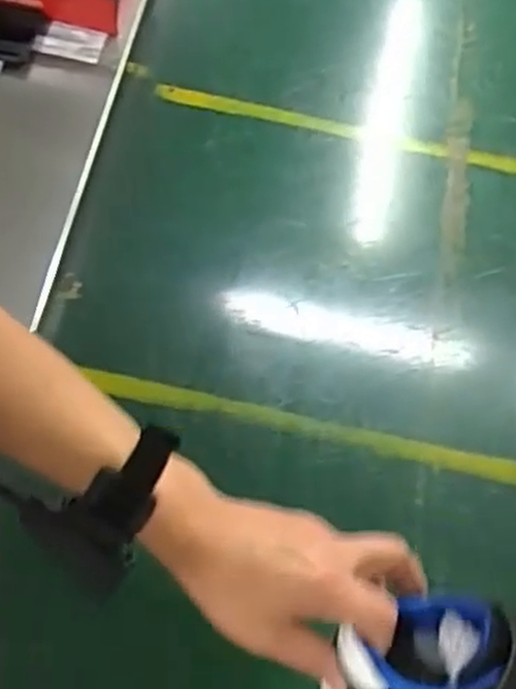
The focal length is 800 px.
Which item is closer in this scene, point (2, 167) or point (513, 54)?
point (2, 167)

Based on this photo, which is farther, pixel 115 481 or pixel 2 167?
pixel 2 167

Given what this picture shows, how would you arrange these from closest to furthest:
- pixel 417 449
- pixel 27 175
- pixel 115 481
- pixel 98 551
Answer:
pixel 115 481 < pixel 98 551 < pixel 417 449 < pixel 27 175

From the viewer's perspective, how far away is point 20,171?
82.9 cm

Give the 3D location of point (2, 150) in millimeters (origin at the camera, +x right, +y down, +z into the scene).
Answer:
(-273, -207, 830)

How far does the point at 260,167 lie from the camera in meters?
0.840

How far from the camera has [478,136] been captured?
920 mm

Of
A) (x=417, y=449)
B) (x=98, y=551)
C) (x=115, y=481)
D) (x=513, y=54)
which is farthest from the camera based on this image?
(x=513, y=54)

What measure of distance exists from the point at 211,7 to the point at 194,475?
730 millimetres

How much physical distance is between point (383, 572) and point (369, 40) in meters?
0.685

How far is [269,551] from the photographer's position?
43.2cm

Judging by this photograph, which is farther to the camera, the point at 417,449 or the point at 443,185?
the point at 443,185

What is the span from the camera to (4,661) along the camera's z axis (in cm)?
63.9

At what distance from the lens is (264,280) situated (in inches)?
32.70

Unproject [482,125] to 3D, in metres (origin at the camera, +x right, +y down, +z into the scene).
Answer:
(0.256, -0.251, 0.921)

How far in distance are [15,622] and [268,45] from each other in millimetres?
711

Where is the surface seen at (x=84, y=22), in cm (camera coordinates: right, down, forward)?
(-18.9, -35.0, 84.6)

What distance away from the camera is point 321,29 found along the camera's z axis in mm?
964

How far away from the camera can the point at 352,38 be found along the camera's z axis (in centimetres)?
94.6

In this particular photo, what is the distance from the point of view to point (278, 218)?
2.655 ft

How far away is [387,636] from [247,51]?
2.480 feet

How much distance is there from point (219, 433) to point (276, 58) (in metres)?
0.510

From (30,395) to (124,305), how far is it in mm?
382
